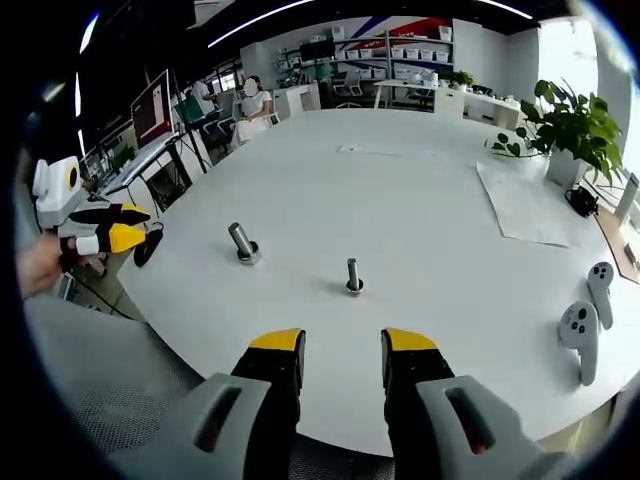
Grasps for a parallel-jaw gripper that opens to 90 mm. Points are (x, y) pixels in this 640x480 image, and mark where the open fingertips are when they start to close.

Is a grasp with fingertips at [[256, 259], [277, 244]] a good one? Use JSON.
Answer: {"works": false, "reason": "misses"}

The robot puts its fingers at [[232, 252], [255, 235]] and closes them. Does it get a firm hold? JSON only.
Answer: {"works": true}

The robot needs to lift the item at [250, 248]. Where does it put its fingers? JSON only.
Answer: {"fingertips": [[230, 256], [255, 229]]}

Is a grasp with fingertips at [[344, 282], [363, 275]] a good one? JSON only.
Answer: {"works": true}

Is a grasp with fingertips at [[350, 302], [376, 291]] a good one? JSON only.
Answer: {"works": false, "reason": "misses"}

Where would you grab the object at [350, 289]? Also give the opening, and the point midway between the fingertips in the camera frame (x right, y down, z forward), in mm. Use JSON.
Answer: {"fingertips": [[331, 278], [376, 276]], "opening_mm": 50, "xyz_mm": [22, 44, 233]}

